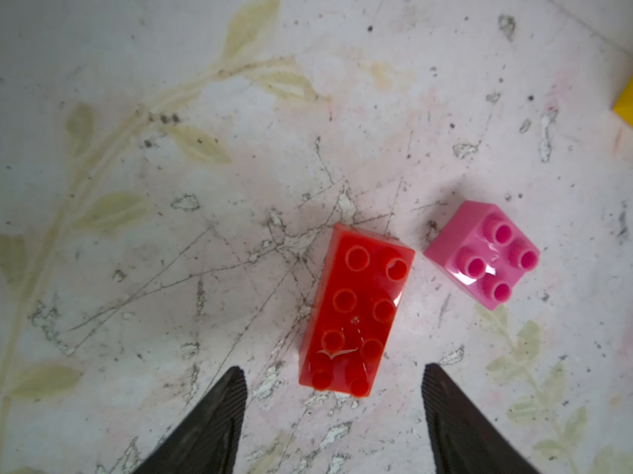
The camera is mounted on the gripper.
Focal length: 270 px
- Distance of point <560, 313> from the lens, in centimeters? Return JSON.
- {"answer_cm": 13.4}
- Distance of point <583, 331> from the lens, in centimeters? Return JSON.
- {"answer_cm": 13.7}
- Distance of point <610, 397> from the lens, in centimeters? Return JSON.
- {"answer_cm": 14.7}
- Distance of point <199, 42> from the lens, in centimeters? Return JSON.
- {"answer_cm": 10.3}
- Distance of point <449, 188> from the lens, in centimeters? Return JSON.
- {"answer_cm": 11.8}
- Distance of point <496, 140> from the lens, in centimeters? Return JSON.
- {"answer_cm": 11.5}
